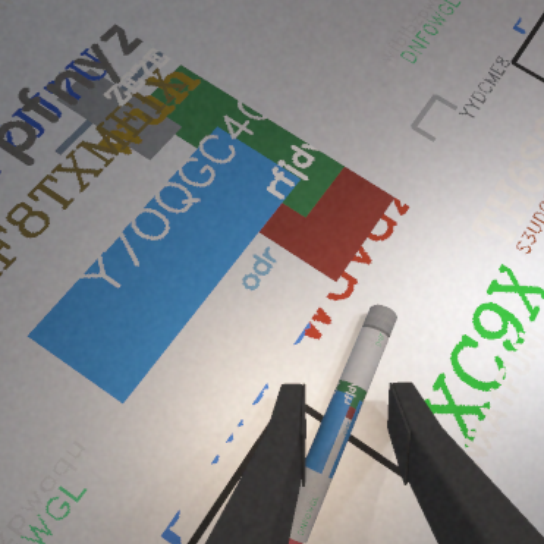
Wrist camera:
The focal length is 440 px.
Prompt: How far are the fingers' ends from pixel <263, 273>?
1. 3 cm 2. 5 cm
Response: 2.

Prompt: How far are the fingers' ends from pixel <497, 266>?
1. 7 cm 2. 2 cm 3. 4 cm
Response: 1.

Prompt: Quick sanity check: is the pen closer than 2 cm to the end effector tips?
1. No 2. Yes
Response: 2.

